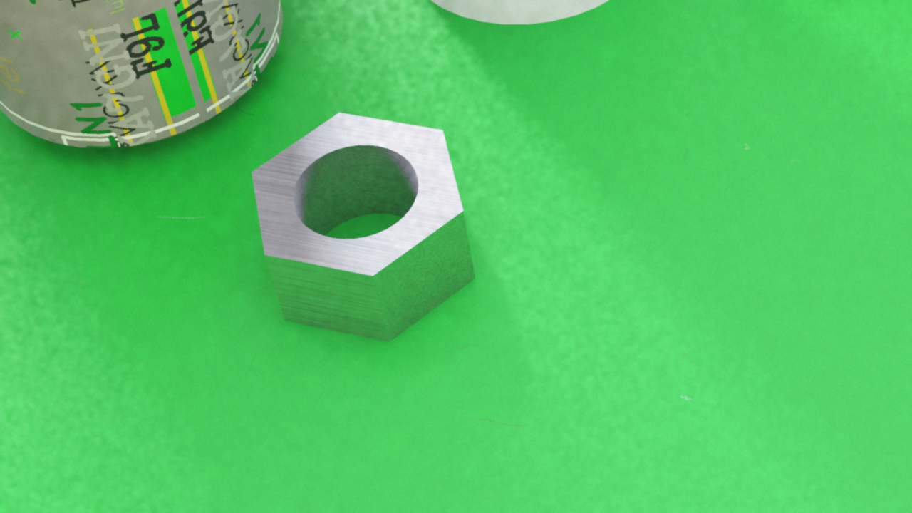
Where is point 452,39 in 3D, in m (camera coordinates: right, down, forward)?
(-0.001, -0.048, 0.431)

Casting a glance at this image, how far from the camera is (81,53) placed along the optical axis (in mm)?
393

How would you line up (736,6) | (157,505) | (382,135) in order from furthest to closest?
(736,6), (382,135), (157,505)

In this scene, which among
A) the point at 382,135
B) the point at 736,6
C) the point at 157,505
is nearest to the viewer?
the point at 157,505

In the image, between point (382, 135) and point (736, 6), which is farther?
point (736, 6)

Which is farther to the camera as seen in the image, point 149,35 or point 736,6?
point 736,6

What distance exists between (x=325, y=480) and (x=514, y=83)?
0.349 ft

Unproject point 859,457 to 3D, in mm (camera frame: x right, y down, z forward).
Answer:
(72, 36, 347)

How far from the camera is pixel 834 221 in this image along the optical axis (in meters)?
0.383

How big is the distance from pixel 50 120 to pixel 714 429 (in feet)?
0.511

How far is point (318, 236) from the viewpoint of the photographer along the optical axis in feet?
1.213

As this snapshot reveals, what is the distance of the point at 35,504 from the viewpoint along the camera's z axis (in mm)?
363

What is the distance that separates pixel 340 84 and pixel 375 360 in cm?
7.8

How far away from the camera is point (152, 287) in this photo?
1.293 ft

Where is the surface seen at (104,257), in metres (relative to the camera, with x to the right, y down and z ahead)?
(-0.072, 0.000, 0.401)

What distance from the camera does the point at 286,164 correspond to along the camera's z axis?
1.258 ft

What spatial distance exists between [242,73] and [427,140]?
0.178 feet

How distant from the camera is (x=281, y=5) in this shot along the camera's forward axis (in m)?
0.435

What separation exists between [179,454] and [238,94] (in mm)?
89

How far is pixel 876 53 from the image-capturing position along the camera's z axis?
412 mm

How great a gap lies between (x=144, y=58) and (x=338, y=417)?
87 millimetres

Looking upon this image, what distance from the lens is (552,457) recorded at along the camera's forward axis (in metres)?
0.355

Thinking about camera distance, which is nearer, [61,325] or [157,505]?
[157,505]
